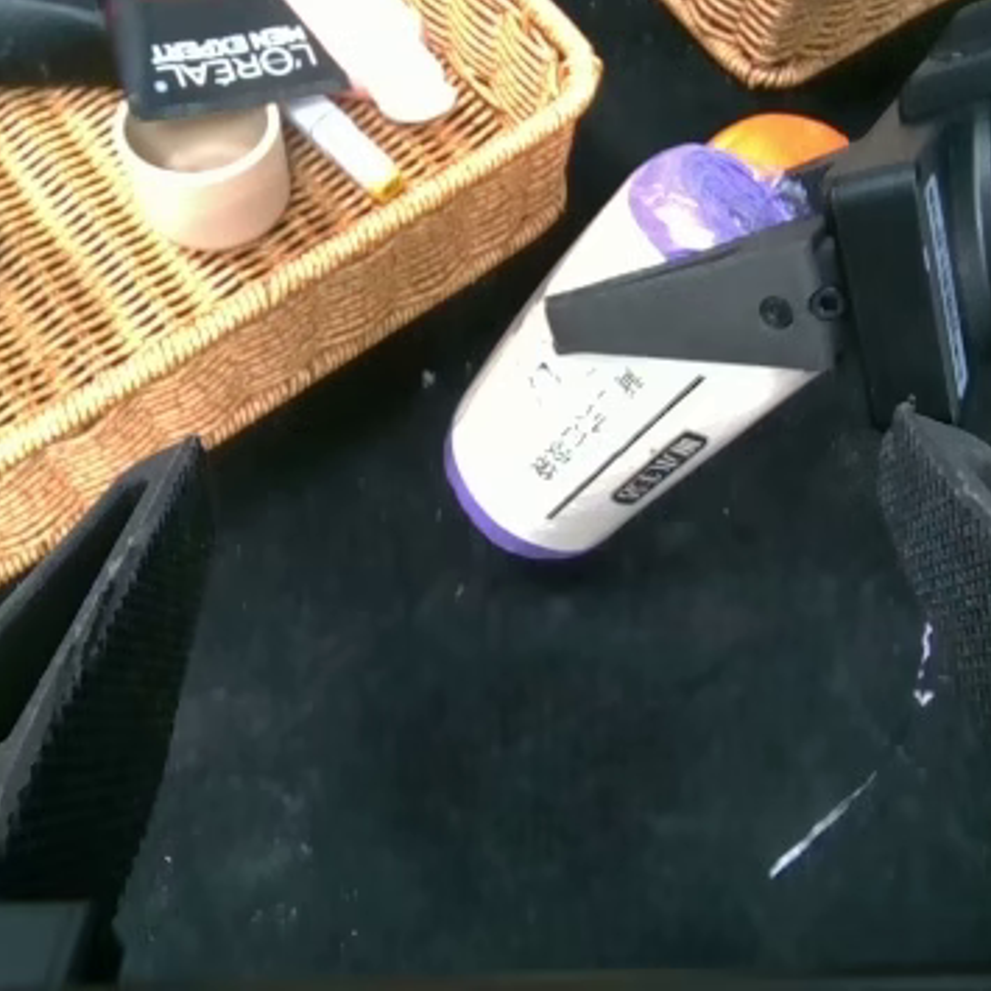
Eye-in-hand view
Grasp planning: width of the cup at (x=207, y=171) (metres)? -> Around 0.053 m, I'd say.
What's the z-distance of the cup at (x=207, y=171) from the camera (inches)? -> The cup at (x=207, y=171) sits about 11.6 in away.
